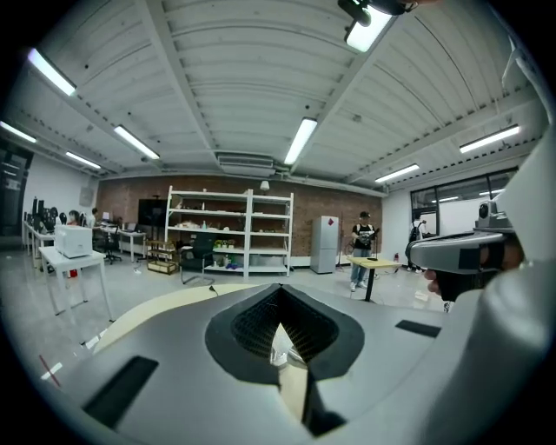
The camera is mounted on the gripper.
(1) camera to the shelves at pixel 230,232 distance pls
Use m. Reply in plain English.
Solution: I'd say 2.70m.
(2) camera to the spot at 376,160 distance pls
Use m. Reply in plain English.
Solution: I'd say 2.51m.
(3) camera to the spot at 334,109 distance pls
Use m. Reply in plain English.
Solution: I'd say 1.22m.
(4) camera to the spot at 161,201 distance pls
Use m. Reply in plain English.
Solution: I'd say 2.56m.
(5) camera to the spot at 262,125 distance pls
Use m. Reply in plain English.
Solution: I'd say 1.88m.
